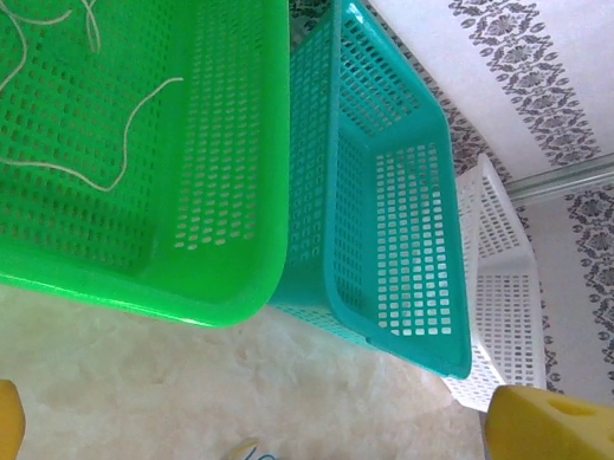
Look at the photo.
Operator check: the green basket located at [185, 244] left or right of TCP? left
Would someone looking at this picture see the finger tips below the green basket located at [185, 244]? yes
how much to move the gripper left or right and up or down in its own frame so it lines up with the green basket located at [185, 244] 49 millimetres to the left and 79 millimetres down
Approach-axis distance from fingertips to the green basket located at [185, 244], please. roughly 228 millimetres
